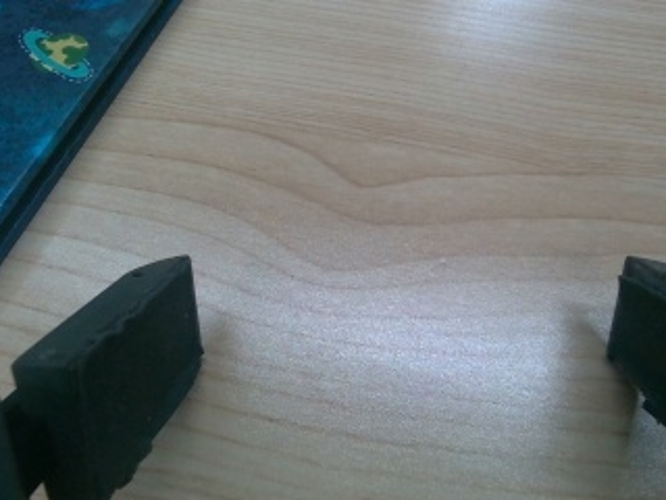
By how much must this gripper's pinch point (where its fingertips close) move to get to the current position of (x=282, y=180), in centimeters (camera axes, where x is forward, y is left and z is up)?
(1.1, 3.0, 2.5)

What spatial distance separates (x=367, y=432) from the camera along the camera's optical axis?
3.62 inches

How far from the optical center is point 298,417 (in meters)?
0.09

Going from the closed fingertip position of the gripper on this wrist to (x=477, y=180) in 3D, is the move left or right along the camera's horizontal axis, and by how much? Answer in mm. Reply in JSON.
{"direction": "right", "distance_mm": 22}

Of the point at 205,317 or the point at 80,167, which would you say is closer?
the point at 205,317

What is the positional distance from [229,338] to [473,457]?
0.06 metres

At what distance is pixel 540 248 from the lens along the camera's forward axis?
0.11 m

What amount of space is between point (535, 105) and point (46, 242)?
13.8cm

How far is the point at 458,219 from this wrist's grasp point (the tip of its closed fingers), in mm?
21

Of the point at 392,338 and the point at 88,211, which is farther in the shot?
the point at 88,211

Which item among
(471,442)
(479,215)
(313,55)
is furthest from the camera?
(313,55)

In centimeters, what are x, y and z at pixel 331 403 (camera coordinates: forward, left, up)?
(9.5, 0.0, -3.2)

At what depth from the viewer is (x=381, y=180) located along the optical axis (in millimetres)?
120

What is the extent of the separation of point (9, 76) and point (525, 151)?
0.14 metres

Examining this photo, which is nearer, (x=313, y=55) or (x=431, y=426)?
(x=431, y=426)

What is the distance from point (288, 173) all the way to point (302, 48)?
0.05 m

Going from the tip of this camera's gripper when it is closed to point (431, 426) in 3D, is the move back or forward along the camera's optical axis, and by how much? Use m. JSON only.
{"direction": "back", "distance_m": 0.020}

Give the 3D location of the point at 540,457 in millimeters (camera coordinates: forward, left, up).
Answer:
(88, -42, -42)

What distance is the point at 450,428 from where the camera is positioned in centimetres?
9.1

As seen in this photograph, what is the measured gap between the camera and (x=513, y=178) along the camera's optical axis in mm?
118

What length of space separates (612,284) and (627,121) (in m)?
0.05

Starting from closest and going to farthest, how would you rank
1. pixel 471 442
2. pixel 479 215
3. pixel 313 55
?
pixel 471 442 < pixel 479 215 < pixel 313 55

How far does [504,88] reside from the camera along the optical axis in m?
0.13

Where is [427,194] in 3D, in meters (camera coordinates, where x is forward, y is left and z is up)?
(0.117, -0.025, 0.014)

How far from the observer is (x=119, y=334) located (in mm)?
64

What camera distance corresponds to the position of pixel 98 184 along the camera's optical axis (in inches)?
4.92

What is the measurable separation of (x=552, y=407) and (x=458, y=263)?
0.04m
